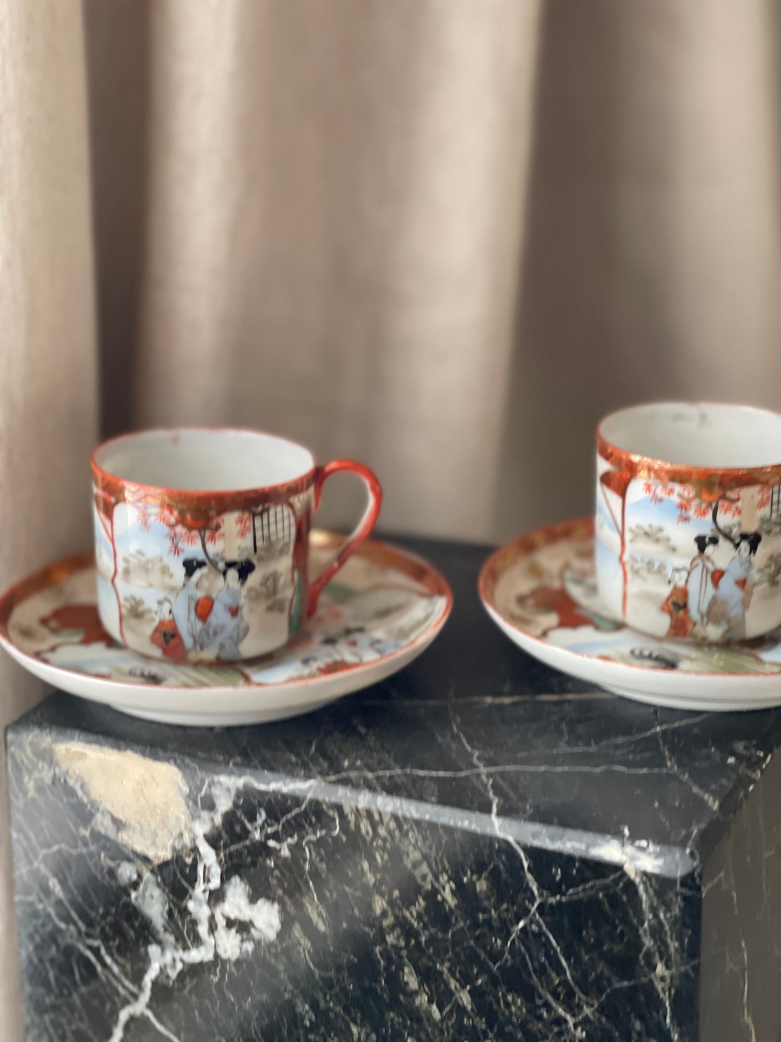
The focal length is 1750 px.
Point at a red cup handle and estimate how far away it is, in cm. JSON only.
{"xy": [358, 530], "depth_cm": 51.5}
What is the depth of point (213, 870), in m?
0.46
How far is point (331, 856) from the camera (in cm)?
45.1
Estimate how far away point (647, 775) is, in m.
0.45
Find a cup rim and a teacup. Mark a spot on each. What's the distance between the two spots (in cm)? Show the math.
Cup rim: at (196, 493), depth ≈ 46.5 cm
Teacup: at (211, 541), depth ≈ 46.7 cm
Offset in the image plane ≈ 1.3 cm
Depth offset = 46.7 − 46.5 = 0.2 cm
Distance = √(offset in the image plane² + depth offset²) = √(1.3² + 0.2²) = 1.3 cm
